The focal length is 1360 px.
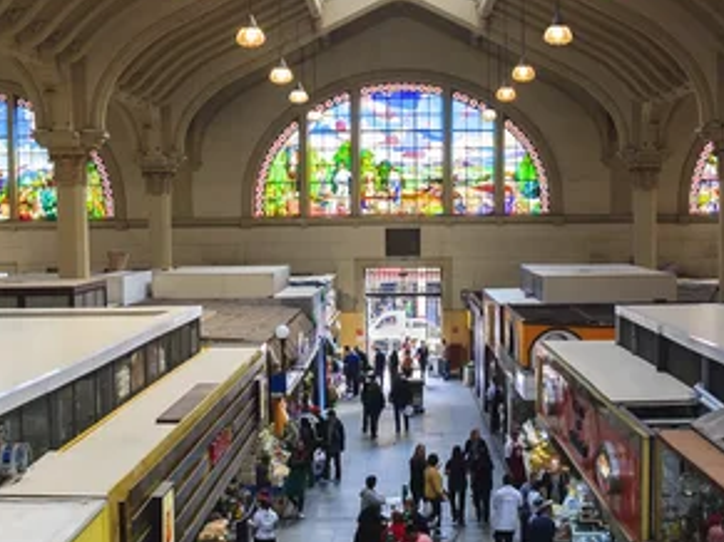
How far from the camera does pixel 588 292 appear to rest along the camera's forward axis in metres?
18.6

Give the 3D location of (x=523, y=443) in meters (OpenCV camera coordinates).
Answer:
(1.80, 1.93, 15.00)

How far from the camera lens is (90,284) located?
15.6 meters

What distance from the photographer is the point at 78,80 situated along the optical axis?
62.6 feet

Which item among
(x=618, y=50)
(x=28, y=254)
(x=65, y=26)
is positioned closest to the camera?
(x=65, y=26)

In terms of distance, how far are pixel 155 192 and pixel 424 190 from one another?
5.72 m

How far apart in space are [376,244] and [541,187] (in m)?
3.57

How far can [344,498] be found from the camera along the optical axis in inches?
630

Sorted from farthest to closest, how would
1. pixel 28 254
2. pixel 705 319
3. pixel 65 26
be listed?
pixel 28 254
pixel 65 26
pixel 705 319

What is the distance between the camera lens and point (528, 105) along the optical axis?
90.5 feet

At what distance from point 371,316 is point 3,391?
930 inches

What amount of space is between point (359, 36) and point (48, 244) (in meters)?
7.49

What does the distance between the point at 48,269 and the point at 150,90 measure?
5650 millimetres

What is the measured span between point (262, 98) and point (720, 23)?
11.7 metres

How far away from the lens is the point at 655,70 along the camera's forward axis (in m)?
22.3

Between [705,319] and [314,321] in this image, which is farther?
[314,321]

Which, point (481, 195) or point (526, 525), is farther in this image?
point (481, 195)

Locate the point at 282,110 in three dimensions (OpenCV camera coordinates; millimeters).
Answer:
(-1588, -3205, 27616)

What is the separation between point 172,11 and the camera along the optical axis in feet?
61.3

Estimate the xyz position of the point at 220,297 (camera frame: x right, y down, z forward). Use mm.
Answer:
(-2163, 406, 20881)

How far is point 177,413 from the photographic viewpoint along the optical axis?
7.96 metres

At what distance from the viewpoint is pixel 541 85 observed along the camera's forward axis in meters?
27.6

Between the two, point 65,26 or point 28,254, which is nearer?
point 65,26
